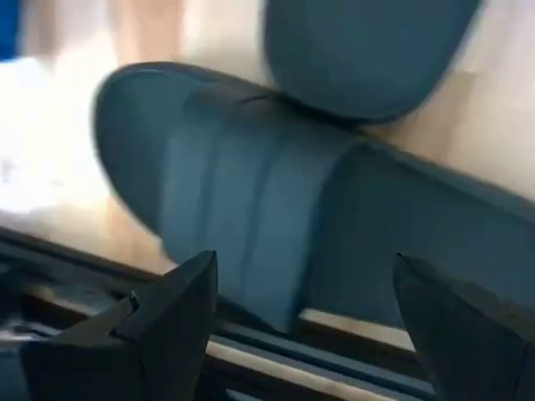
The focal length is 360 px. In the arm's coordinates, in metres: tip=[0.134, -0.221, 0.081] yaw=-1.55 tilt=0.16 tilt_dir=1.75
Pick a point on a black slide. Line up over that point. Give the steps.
Black slide: at (260, 184)
Where the gripper would land: (314, 215)
Error right in the image ~ -0.023 m
Error up in the image ~ 0.010 m
Image right, in the arm's axes = (cos(yaw), sin(yaw)) = (cos(-1.55), sin(-1.55)) = (0.021, -1.000)
Image up, in the arm's axes = (-sin(yaw), cos(yaw)) = (1.000, 0.021)
Move = error right * image right + error up * image up = -0.023 * (0.021, -1.000) + 0.010 * (1.000, 0.021) = (0.010, 0.023) m
New position = tip + move = (0.134, -0.221) + (0.010, 0.023) = (0.144, -0.198) m
Length of the move = sqrt(0.010**2 + 0.023**2) = 0.025 m
Lined up already (within 0.02 m)? 0.025 >= 0.02, so no
